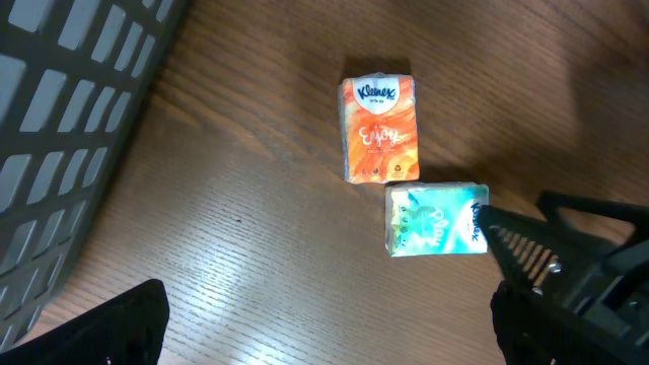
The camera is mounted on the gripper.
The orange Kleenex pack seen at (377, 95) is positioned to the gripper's right.
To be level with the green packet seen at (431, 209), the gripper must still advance 13 centimetres.
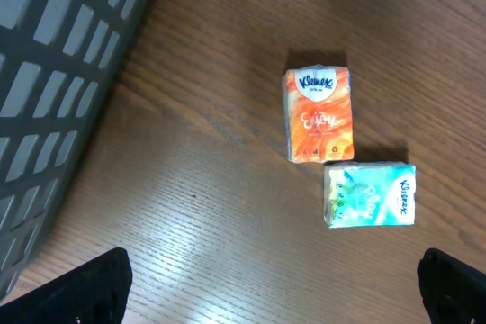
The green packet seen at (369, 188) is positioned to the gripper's right.
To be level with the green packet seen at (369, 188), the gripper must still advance 13 centimetres.
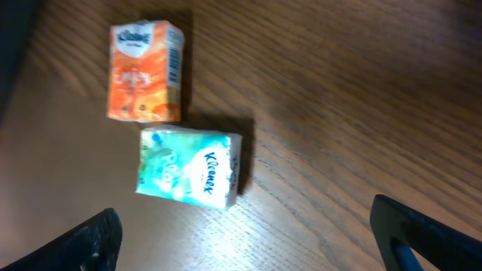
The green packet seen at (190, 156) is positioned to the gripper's left.
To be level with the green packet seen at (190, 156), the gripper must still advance 7 centimetres.
